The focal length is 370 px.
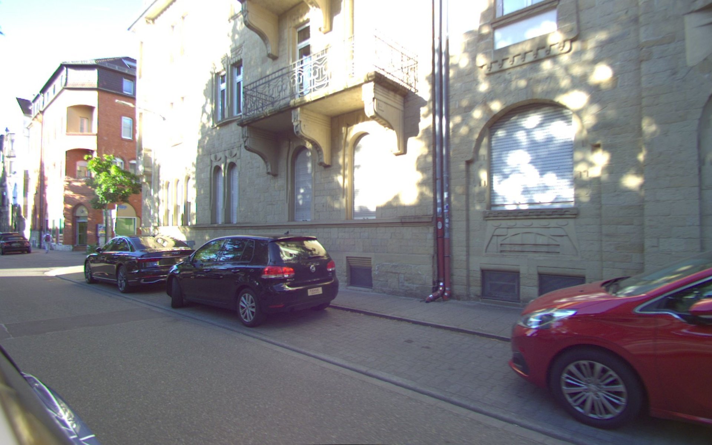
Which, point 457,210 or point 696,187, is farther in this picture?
point 457,210

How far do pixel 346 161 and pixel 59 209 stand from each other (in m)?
33.3

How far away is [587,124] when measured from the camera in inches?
247

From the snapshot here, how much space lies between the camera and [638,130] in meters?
5.67

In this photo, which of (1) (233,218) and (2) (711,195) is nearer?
(2) (711,195)

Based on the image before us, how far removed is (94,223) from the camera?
99.2 ft

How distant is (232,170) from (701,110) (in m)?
12.1

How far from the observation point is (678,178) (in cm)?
515

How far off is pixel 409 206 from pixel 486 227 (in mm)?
1642

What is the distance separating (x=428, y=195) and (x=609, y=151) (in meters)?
3.15

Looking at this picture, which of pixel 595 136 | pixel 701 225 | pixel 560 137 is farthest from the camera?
pixel 560 137

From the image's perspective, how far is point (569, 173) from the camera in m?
6.52

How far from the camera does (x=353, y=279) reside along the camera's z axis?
9165 millimetres

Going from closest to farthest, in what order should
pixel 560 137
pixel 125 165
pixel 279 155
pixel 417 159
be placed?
1. pixel 560 137
2. pixel 417 159
3. pixel 279 155
4. pixel 125 165

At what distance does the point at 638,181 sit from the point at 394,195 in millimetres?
4290

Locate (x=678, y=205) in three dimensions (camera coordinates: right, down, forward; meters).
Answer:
(4.56, -0.21, 5.13)

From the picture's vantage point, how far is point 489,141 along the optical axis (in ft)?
24.4

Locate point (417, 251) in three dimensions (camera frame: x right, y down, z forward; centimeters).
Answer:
(143, 63, 788)

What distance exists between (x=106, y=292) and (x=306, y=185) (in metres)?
6.14

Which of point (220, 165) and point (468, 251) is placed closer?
point (468, 251)

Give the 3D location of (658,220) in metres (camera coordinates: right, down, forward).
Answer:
(4.37, -0.01, 5.26)

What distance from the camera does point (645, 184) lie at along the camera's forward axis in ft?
18.3

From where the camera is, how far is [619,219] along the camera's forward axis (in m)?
5.80
